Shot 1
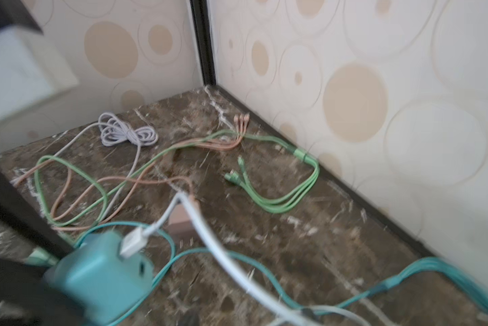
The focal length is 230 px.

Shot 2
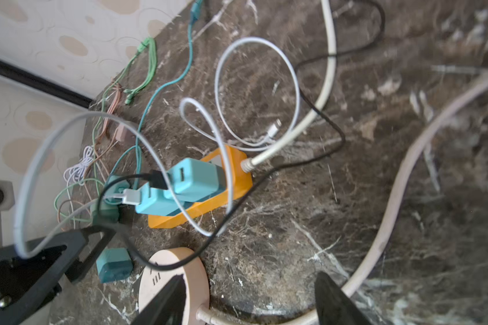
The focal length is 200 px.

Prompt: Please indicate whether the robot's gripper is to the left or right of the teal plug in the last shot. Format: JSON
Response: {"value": "right"}

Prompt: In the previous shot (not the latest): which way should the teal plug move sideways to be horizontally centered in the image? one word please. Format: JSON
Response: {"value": "right"}

